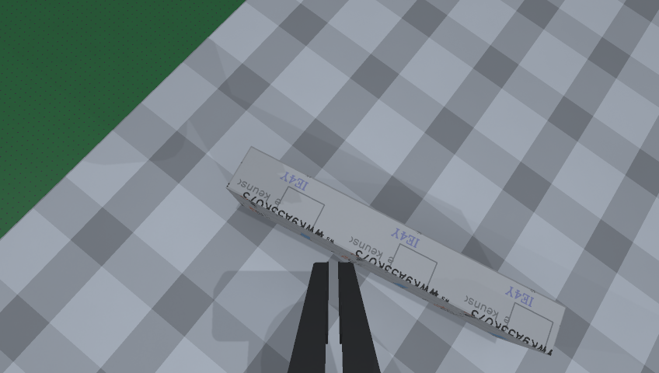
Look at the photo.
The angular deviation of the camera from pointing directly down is 14°.
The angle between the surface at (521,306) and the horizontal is 0°.
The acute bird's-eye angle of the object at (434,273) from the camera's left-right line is 27°.
